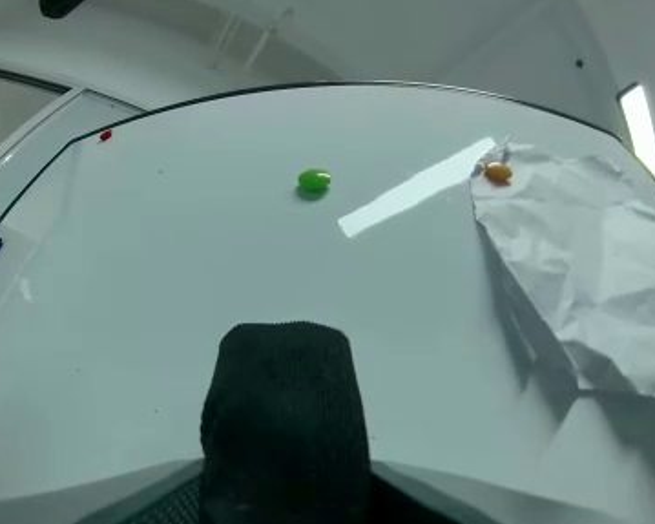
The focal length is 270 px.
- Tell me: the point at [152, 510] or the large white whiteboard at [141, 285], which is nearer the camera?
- The point at [152, 510].
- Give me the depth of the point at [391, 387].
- 14.0 centimetres.
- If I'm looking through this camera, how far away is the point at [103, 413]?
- 12.3 centimetres.
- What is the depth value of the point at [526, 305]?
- 16.0 centimetres.
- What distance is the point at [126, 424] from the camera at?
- 12.0 centimetres.
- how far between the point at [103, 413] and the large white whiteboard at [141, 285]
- 10.4 centimetres.
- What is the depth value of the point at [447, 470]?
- 11.1 centimetres.
